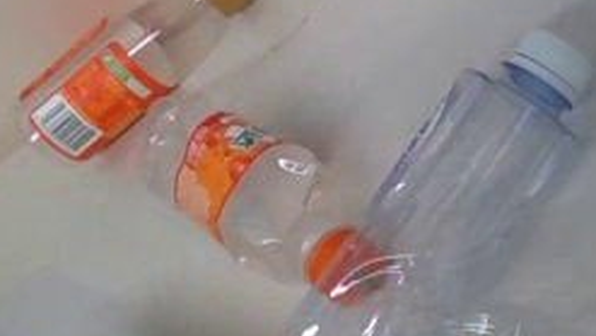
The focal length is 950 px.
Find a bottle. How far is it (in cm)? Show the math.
Location: (92, 95)
Opposite edges: (101, 19), (167, 93)
Span in pixels = √((167 − 101)² + (93 − 19)²) = 99 px
Physical span ≈ 5.8 cm
Distance from the camera = focal length × physical span ÷ span in pixels = 950 × 5.8 ÷ 99 = 55.7 cm
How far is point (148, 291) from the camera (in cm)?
51.3
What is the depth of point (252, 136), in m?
0.444
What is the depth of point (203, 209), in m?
0.440
